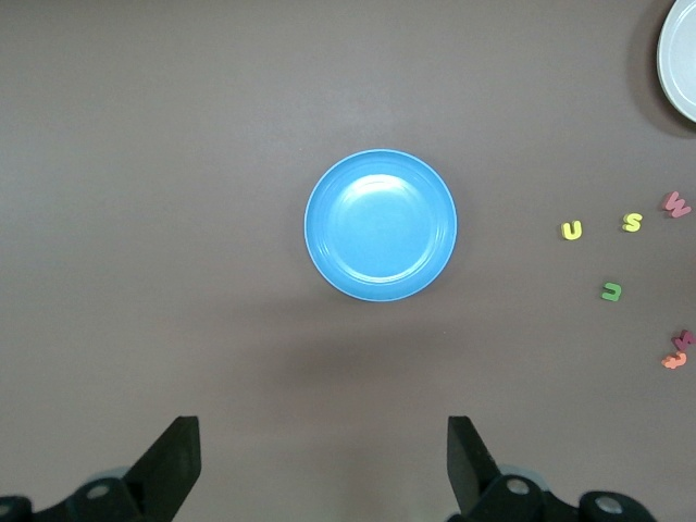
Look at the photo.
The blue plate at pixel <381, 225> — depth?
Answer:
Around 56.3 centimeters
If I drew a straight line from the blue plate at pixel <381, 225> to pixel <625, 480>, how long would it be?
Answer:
Around 53.7 centimeters
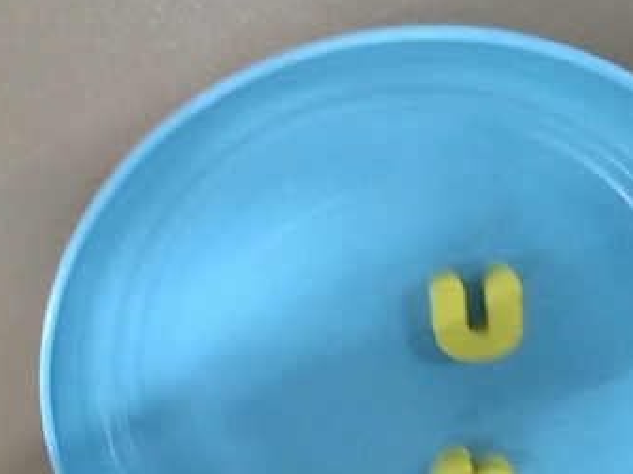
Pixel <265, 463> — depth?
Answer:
Around 21.2 centimeters
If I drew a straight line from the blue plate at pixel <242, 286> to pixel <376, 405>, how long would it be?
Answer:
Around 5.1 centimeters
